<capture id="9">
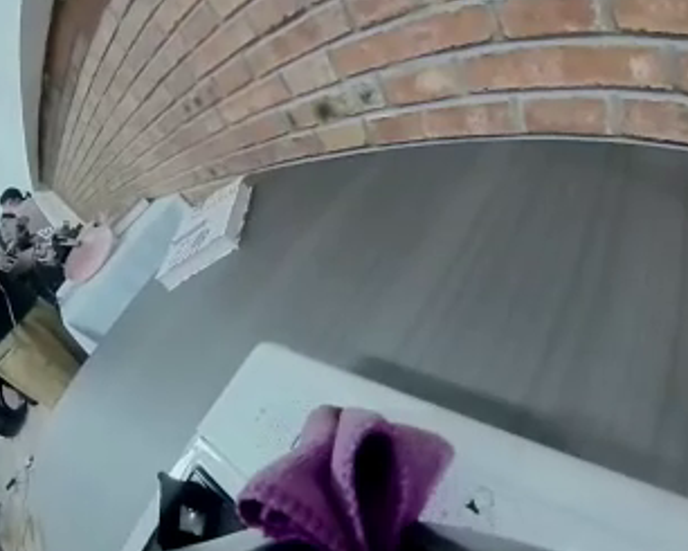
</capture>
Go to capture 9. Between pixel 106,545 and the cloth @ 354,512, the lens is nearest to the cloth @ 354,512.
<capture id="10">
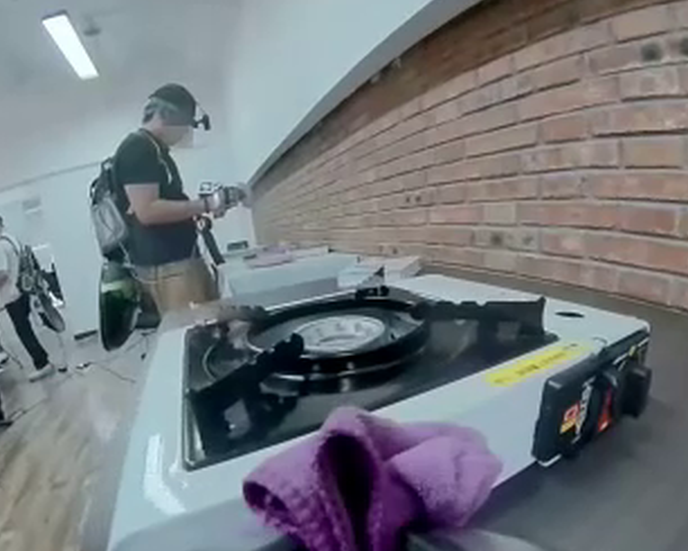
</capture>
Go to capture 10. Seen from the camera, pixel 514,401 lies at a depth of 13.9 cm.
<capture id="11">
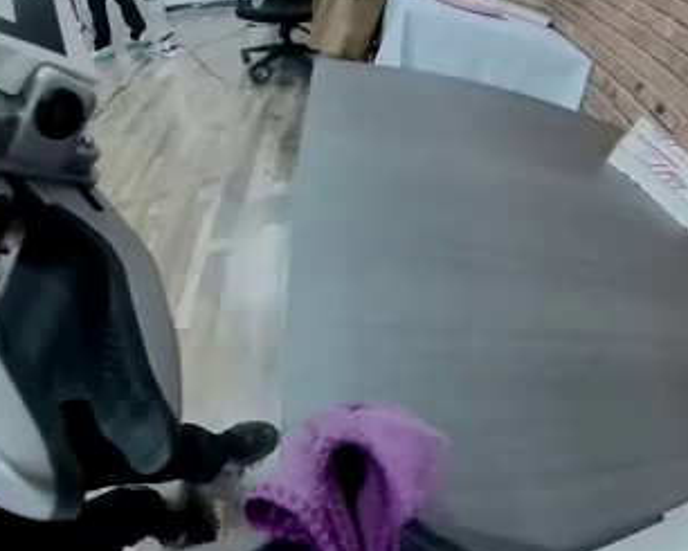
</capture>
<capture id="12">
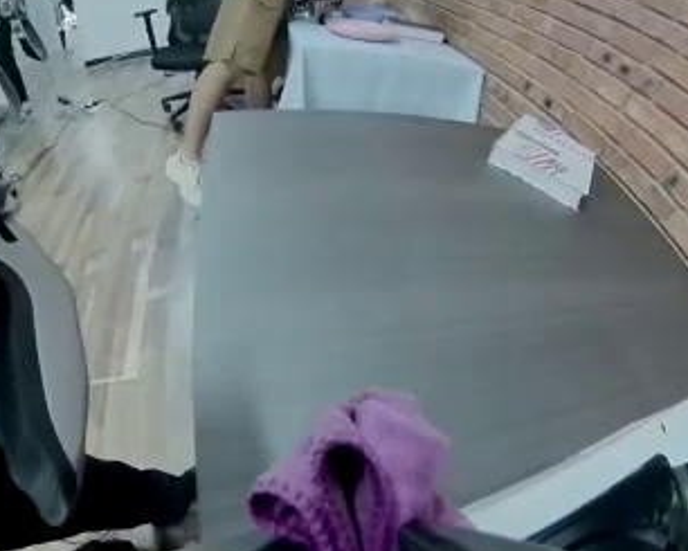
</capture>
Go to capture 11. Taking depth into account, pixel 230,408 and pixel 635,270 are 98.3 cm apart.
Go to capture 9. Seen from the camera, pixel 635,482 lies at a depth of 8.1 cm.
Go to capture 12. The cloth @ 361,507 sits 8.0 cm from the camera.
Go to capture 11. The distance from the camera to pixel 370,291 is 25.3 cm.
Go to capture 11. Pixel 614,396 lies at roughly 21.3 cm from the camera.
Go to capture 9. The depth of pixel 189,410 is 34.1 cm.
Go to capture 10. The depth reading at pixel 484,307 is 20.1 cm.
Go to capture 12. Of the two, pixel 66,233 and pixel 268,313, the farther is pixel 66,233.
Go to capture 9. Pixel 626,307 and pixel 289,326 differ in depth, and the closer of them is pixel 626,307.
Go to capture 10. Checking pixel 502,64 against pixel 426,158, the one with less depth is pixel 502,64.
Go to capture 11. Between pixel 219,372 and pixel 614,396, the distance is 100.1 cm.
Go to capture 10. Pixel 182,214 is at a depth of 146.8 cm.
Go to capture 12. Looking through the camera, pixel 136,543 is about 66.5 cm away.
